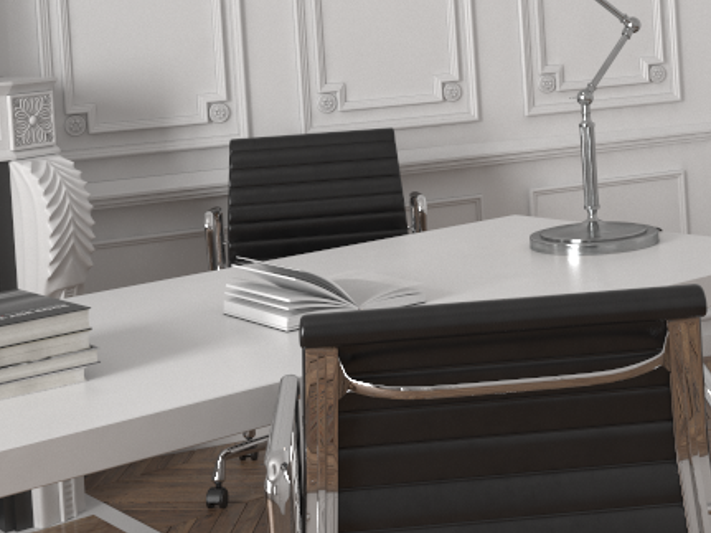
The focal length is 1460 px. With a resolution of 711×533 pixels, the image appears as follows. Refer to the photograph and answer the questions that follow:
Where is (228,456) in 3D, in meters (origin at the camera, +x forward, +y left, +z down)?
(3.99, 0.33, 0.48)

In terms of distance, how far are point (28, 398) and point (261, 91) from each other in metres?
2.39

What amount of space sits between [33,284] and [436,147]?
4.62 ft

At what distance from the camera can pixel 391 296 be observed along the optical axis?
8.38ft

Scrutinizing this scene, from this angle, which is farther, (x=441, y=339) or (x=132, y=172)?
(x=132, y=172)

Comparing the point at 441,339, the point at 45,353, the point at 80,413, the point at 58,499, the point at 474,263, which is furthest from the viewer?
the point at 58,499

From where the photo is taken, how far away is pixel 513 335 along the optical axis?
175 cm

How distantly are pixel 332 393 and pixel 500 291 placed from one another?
3.03 ft

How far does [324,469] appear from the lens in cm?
181

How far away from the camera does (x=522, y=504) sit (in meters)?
1.84

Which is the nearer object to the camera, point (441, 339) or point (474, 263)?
point (441, 339)

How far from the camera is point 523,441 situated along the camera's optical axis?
1823 millimetres

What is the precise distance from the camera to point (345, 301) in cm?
251

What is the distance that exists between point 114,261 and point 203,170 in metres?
0.36

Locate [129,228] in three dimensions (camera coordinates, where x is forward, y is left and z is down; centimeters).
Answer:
(438, 66, -12)

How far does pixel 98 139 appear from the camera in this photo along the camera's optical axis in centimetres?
432

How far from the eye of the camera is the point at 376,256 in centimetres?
310

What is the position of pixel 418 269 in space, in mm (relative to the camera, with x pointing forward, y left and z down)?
(2915, -124, 6)

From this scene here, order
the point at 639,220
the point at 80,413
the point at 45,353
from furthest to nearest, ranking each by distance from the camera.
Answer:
1. the point at 639,220
2. the point at 45,353
3. the point at 80,413

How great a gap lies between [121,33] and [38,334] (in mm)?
2243

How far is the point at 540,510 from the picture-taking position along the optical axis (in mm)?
1838

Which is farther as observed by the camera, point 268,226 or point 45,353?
point 268,226

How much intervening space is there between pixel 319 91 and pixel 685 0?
1351mm
